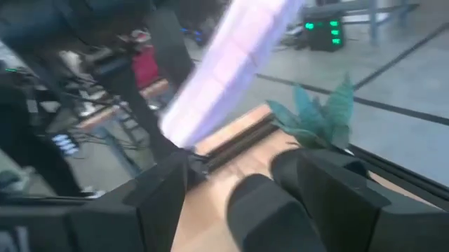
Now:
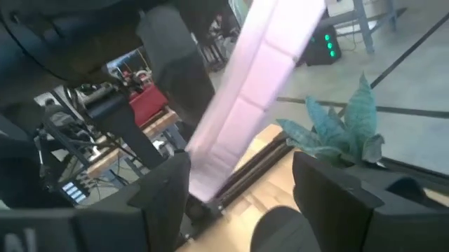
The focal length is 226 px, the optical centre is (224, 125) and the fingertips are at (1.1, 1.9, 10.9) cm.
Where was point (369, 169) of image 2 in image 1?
[334, 152]
